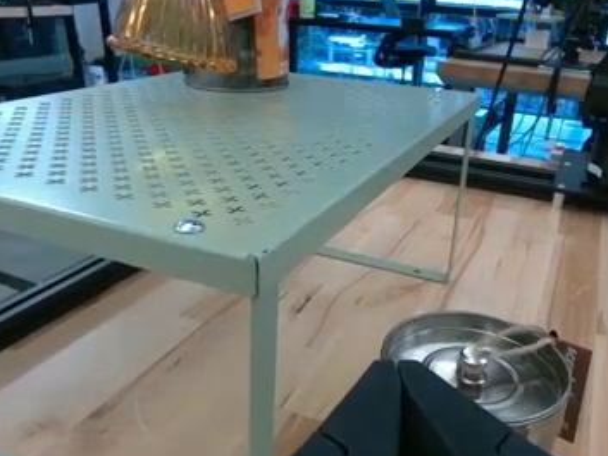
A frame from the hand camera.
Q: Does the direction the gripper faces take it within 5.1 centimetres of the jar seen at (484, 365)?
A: no
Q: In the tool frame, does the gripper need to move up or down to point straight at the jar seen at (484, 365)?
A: Go down.
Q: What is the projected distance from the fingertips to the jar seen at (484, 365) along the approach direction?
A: Something like 10.4 centimetres.
